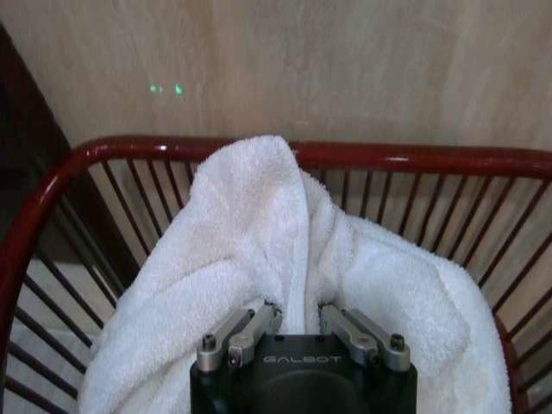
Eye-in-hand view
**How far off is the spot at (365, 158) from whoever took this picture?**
The spot at (365, 158) sits about 8in away.

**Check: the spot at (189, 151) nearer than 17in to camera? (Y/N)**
Y

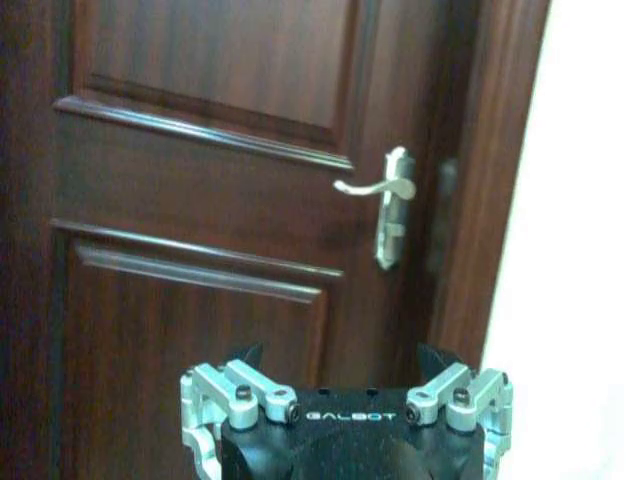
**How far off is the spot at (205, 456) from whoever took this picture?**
The spot at (205, 456) sits about 6in away.

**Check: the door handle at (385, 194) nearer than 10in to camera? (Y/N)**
N

